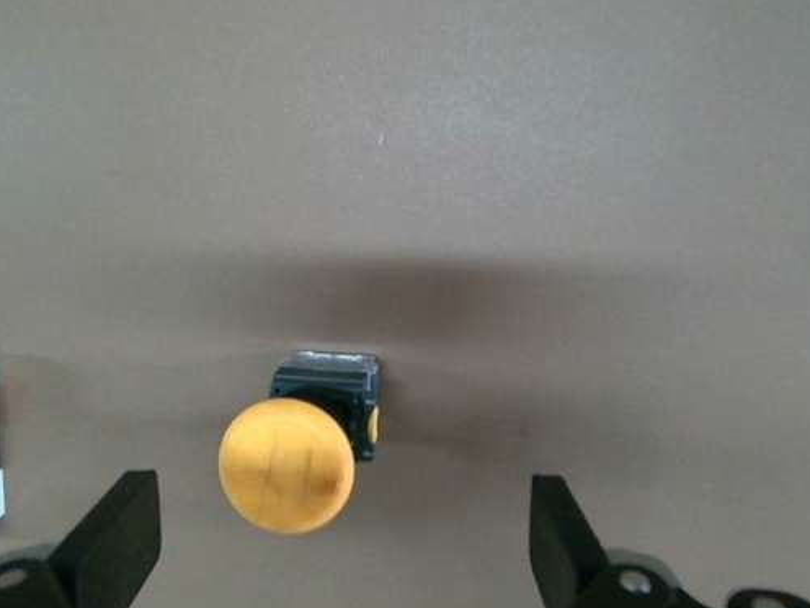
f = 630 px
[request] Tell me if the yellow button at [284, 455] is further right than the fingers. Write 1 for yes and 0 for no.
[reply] 0
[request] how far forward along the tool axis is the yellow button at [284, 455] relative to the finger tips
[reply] About 12 millimeters
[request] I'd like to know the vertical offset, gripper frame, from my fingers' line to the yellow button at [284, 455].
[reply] Up 4 millimeters
